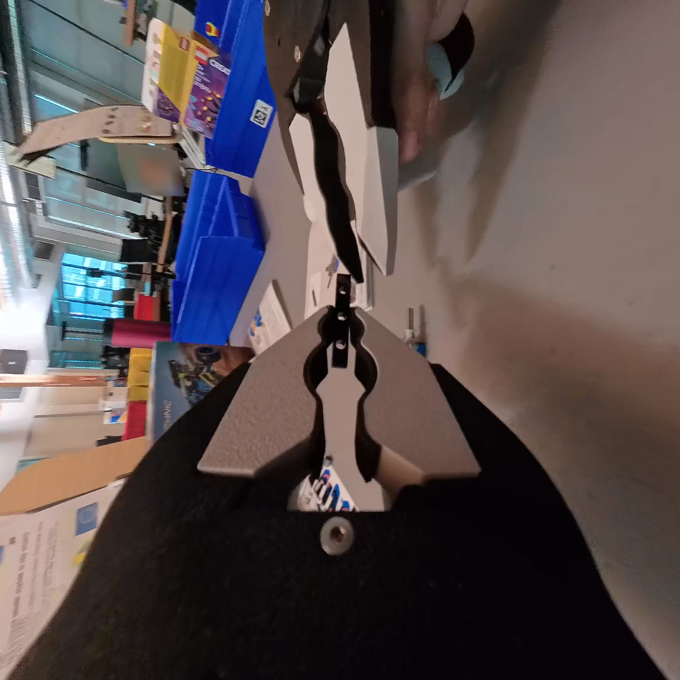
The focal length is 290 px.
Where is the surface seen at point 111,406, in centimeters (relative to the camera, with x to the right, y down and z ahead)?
(-156.5, 45.1, 194.9)

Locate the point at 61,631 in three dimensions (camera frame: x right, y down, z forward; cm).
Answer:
(-4.0, 4.2, 4.1)

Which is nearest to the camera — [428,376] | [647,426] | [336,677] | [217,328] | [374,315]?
[336,677]

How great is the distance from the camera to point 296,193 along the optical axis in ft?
1.327

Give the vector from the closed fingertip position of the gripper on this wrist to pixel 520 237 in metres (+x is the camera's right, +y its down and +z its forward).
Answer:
(0.102, -0.044, 0.009)

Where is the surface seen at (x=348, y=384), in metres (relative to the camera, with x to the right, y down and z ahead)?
(0.008, 0.043, 0.275)

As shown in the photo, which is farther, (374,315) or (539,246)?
(374,315)

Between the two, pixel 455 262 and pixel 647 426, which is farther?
pixel 455 262

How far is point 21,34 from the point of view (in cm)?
428.9

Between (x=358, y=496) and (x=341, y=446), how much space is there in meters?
0.046

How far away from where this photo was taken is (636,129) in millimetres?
127

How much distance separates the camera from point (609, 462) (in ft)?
0.406

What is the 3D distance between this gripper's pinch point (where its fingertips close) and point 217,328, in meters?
0.499

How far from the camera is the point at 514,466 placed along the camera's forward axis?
0.065 meters

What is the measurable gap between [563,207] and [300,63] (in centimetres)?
15.1

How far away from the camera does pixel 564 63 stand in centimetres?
15.2

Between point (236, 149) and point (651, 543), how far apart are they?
2.501 feet

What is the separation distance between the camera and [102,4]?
4.283m

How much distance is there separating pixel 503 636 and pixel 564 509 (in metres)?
0.030

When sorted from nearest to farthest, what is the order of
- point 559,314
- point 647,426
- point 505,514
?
point 505,514
point 647,426
point 559,314

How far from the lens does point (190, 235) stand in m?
0.619

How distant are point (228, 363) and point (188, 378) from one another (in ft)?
0.204

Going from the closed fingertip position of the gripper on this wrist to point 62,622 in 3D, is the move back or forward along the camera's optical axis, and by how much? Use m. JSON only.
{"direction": "back", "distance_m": 0.110}

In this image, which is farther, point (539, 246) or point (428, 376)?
point (539, 246)

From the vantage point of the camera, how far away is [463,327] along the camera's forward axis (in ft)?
0.606

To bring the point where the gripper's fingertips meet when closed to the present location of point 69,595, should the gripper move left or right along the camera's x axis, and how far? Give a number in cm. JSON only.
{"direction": "left", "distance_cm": 4.4}
